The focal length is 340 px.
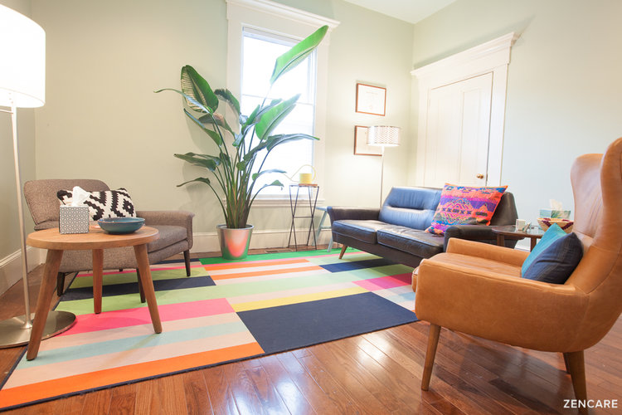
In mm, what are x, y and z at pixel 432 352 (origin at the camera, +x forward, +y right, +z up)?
(1371, 490, -584)

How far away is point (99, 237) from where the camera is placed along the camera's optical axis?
1535 millimetres

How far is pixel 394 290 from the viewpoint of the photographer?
262 cm

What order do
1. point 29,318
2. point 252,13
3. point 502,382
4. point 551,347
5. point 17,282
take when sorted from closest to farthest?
1. point 551,347
2. point 502,382
3. point 29,318
4. point 17,282
5. point 252,13

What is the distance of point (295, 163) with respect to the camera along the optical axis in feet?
14.1

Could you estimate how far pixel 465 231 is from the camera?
230 cm

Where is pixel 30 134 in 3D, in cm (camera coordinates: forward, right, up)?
(296, -245, 64)

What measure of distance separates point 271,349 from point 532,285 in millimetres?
1141

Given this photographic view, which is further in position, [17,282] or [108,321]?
[17,282]

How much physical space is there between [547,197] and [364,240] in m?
1.88

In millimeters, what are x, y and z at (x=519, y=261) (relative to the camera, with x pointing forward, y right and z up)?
(1817, 1115, -290)

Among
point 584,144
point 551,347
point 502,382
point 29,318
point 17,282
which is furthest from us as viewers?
point 584,144

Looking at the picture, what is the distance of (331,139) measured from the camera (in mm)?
4465

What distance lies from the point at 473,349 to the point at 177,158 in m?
3.19

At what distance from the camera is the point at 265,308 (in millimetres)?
2168

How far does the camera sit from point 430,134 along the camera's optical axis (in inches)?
187

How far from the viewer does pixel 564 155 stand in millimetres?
3199

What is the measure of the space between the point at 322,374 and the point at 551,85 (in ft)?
11.5

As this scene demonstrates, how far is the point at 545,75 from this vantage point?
3.37 metres

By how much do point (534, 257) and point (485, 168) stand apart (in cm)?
288

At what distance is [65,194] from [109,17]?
2039mm

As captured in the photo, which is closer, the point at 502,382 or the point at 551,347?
the point at 551,347

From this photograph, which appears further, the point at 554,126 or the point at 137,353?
the point at 554,126
